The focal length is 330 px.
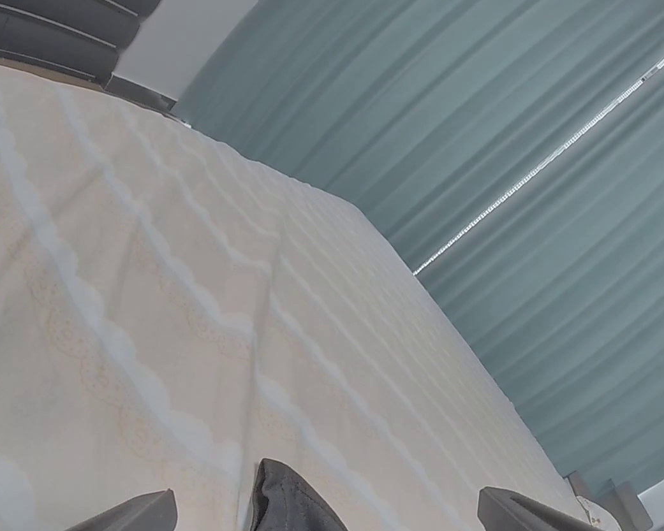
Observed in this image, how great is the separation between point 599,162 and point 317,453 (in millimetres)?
1589

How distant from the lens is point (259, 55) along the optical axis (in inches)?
65.04

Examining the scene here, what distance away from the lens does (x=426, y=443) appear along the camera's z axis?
29.6 cm

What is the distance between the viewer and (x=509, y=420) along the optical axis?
77.6 centimetres

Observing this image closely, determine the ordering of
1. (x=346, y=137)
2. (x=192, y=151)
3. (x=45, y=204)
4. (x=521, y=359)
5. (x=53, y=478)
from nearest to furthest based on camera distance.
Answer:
1. (x=53, y=478)
2. (x=45, y=204)
3. (x=192, y=151)
4. (x=521, y=359)
5. (x=346, y=137)

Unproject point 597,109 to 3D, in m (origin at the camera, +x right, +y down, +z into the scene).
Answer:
(1.103, -0.713, 1.139)

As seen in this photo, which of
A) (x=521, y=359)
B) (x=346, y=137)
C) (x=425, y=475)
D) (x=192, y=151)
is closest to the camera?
(x=425, y=475)

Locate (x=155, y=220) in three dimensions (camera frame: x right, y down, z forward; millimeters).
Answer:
(-131, -38, 232)

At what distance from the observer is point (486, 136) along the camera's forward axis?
51.68 inches

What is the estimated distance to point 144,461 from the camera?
104 millimetres

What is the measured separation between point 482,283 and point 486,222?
10.17 inches

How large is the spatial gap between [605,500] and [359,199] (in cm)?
195.4

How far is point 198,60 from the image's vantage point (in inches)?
67.77

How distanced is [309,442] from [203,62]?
7.186ft

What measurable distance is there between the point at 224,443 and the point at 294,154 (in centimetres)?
160.0

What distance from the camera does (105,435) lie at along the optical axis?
0.329ft

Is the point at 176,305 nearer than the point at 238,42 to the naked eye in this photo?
Yes

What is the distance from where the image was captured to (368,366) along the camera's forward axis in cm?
32.5

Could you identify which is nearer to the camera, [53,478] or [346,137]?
[53,478]

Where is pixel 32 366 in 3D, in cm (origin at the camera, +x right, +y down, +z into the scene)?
(-11.8, 3.3, 9.7)

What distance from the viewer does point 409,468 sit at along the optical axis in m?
0.239

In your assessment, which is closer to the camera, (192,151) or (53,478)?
(53,478)

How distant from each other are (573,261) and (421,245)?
65.1 centimetres
